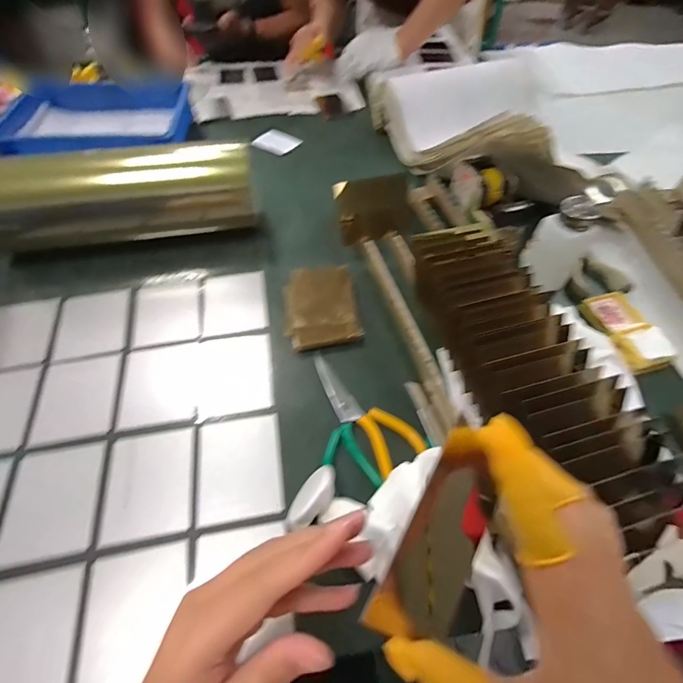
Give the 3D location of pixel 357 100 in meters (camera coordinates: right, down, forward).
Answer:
(0.034, -0.515, 0.795)

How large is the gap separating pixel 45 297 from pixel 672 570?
724 mm

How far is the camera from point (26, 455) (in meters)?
0.380

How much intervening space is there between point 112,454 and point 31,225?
35.0 centimetres

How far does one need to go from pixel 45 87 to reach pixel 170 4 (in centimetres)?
70.4

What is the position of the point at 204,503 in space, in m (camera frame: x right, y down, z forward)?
(-0.131, 0.155, 0.355)

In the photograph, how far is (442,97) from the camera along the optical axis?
0.665 m

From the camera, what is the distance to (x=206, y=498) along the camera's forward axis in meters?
0.358

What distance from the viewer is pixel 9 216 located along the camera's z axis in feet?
1.589

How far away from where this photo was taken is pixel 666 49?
3.105 feet

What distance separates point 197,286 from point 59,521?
0.995 ft

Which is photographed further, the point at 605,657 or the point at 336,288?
the point at 336,288

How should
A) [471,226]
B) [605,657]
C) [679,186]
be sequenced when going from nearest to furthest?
[605,657] → [471,226] → [679,186]

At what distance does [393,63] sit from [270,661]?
3.179 feet

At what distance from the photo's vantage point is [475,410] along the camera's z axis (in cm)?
37.3

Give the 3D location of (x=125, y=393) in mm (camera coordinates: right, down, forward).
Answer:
(-241, 58, 414)

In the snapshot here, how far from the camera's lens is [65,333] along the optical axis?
1.507 feet

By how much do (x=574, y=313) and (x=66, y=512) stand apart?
0.611 meters

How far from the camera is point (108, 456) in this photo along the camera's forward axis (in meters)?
0.380

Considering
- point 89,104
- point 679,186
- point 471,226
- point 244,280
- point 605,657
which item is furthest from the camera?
point 89,104

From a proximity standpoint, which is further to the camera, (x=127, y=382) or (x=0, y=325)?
(x=0, y=325)

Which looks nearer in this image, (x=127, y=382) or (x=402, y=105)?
(x=127, y=382)

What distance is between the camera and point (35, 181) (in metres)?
0.469
